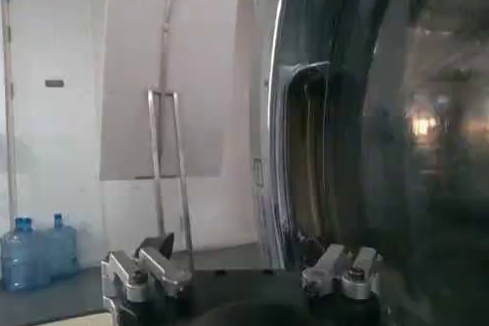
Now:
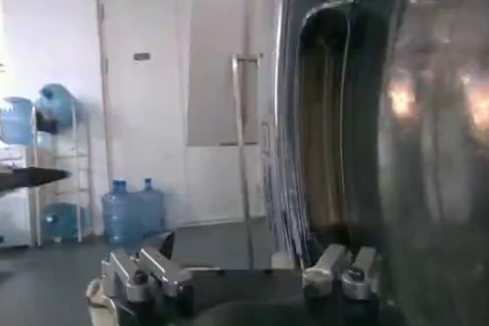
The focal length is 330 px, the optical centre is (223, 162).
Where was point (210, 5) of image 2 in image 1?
[125, 37]
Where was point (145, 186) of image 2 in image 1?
[55, 223]
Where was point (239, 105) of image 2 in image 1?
[155, 138]
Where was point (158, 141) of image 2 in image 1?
[70, 173]
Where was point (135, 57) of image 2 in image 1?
[47, 83]
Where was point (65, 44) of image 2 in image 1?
out of view
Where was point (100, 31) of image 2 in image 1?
[6, 54]
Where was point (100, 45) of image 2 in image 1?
[5, 68]
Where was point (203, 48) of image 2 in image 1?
[118, 79]
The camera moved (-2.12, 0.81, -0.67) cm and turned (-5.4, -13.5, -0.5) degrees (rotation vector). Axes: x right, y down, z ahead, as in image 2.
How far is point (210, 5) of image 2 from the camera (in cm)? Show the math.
Match in image 1: (125, 37)
Lens distortion: small
Without the rotation = (125, 37) rotated by (5.4, 13.5, 0.5) degrees = (204, 5)
Disparity in x = 204 - 210 = -6 px, too small to triangulate
Estimated depth ~ 132.7 cm
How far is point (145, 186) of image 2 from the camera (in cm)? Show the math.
Match in image 1: (55, 223)
Lens distortion: small
Without the rotation = (55, 223) rotated by (5.4, 13.5, 0.5) degrees = (145, 186)
Disparity in x = 145 - 145 = 0 px, too small to triangulate
Estimated depth ~ 371.3 cm
